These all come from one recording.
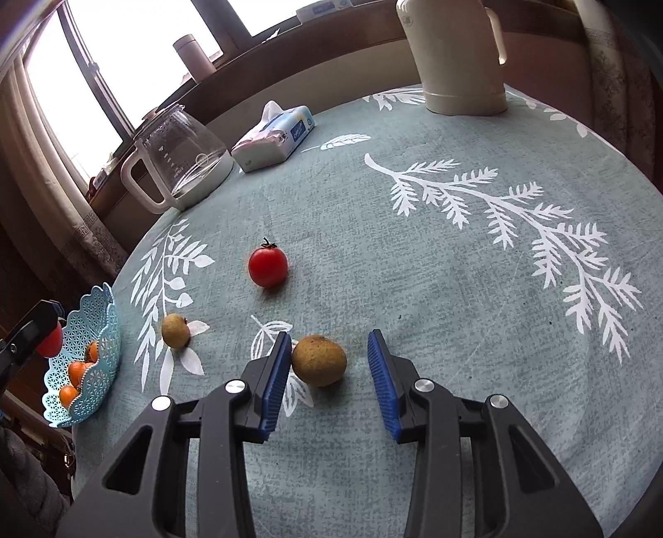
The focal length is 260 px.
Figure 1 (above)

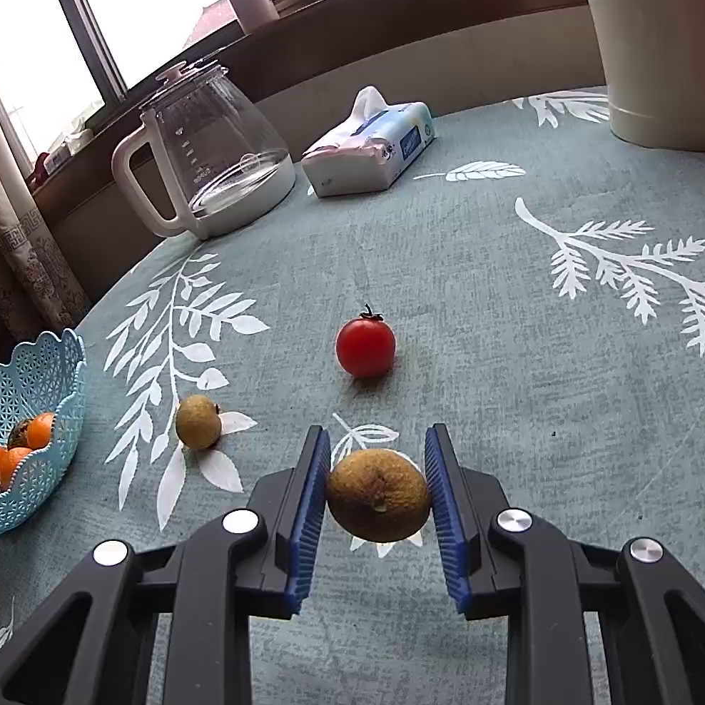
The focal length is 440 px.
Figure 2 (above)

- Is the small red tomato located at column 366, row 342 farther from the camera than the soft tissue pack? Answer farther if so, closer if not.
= closer
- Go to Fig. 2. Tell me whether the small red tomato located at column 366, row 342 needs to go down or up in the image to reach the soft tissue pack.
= up
